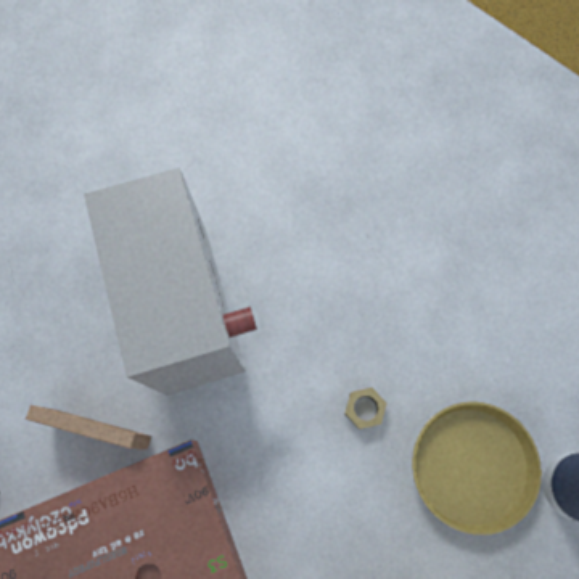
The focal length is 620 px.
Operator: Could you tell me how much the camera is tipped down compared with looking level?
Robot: roughly 75 deg
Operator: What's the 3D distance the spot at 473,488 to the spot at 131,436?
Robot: roughly 9.1 in
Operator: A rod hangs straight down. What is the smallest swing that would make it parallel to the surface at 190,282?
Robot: roughly 90 deg
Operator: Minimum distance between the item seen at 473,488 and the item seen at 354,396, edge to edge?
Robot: roughly 1.0 in
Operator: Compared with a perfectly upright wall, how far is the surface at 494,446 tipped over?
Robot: roughly 90 deg
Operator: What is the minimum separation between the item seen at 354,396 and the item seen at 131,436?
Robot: roughly 5.3 in
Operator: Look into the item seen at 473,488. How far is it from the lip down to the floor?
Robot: roughly 0.6 in
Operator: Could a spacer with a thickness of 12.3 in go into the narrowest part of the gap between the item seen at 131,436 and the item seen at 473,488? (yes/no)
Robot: no
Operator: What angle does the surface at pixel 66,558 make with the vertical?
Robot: roughly 90 deg
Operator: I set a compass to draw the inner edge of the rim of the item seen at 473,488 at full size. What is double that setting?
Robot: roughly 3.2 in
